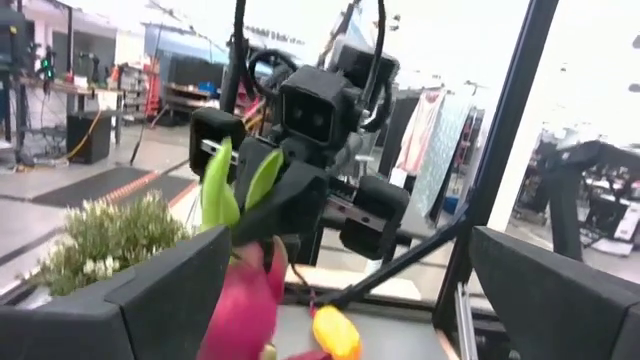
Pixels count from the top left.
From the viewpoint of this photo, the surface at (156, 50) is 4.604 meters away.
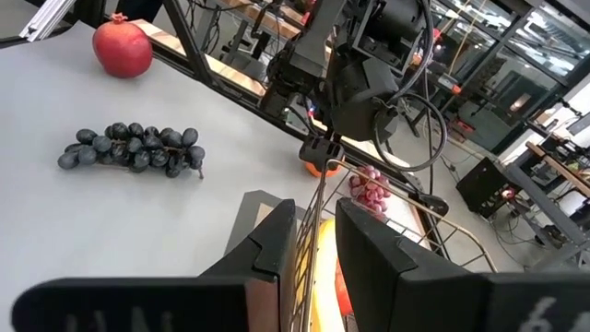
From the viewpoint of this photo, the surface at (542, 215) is 2.984 meters away.
